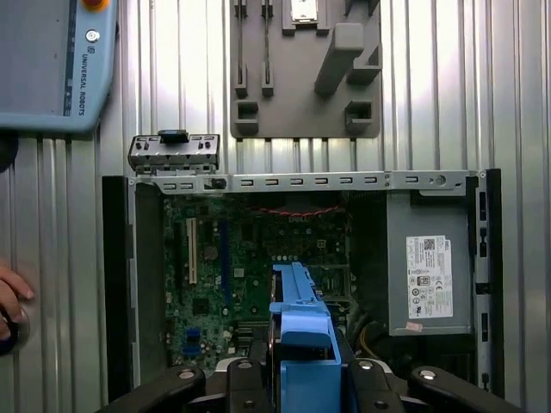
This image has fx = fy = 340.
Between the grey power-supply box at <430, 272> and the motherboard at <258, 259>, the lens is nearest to the grey power-supply box.
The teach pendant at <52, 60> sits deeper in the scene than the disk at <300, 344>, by 0.314 metres.
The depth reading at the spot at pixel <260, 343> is 0.136 metres.
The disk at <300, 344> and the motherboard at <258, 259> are 0.334 metres apart.
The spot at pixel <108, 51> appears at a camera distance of 0.436 metres.
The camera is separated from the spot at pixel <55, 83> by 0.440 metres.
